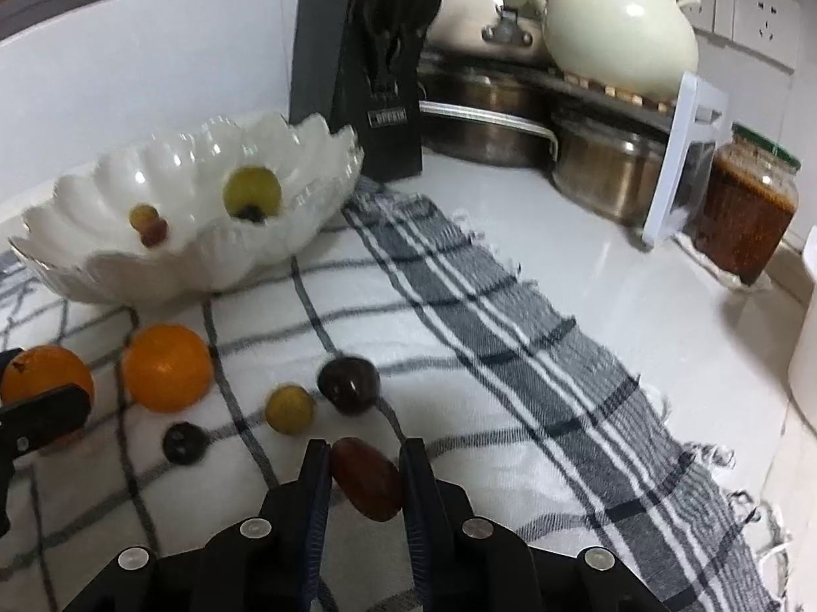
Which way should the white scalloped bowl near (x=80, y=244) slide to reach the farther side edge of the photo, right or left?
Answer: right
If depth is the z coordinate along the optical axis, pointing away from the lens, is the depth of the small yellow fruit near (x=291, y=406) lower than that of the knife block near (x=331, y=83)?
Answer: yes
